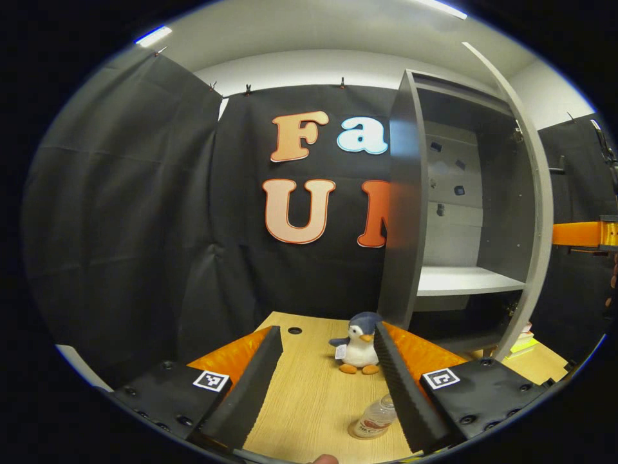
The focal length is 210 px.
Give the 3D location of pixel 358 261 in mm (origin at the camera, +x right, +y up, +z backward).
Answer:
(177, -122, -724)

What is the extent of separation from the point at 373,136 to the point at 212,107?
792 millimetres

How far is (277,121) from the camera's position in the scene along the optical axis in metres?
0.750

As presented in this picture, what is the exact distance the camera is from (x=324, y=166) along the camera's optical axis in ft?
2.414

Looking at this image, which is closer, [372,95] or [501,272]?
[501,272]

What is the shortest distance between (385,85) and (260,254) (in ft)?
3.252

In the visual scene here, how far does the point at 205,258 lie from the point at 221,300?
224mm

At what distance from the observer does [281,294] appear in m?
0.794

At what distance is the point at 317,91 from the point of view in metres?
0.714

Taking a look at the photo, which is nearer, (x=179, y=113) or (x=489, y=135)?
(x=489, y=135)

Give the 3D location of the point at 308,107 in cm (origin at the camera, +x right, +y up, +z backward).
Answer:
(-1.7, 59.0, -73.1)

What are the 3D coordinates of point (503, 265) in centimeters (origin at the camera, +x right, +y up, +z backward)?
(52.4, -10.3, -37.2)

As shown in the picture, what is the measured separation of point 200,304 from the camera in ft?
2.617

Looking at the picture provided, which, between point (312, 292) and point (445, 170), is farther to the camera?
point (312, 292)

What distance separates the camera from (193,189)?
79.8 cm

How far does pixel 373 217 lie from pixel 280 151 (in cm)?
45.8

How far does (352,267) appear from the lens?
731mm

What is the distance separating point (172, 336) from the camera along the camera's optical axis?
657 millimetres

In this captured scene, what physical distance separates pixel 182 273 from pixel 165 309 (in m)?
0.202

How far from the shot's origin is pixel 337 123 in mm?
712

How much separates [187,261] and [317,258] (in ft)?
1.857
